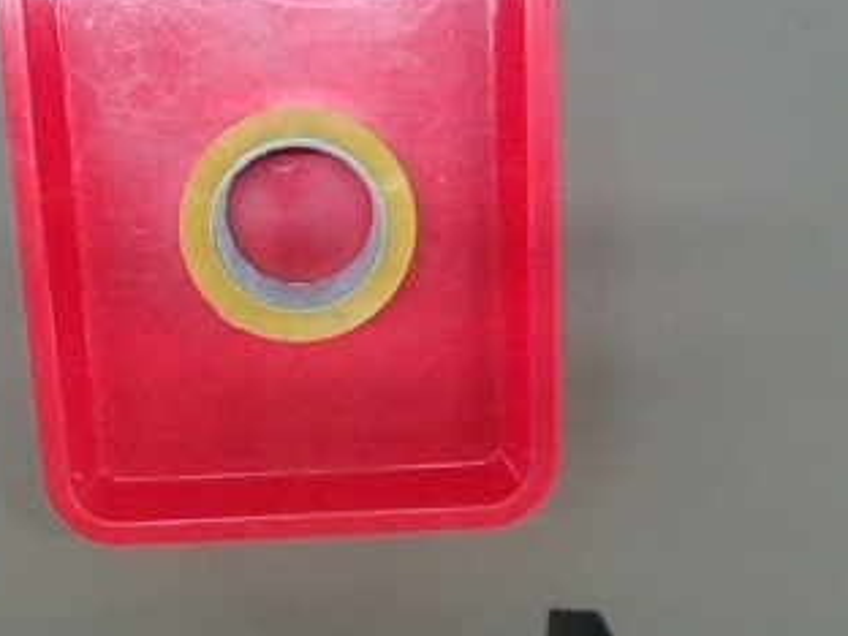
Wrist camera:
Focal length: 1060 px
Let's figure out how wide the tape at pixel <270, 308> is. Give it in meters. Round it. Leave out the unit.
0.11

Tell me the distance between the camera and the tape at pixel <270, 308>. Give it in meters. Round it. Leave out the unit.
0.50

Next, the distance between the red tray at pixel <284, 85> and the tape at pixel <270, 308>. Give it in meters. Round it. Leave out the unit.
0.11

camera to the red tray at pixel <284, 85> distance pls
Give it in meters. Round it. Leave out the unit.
0.53

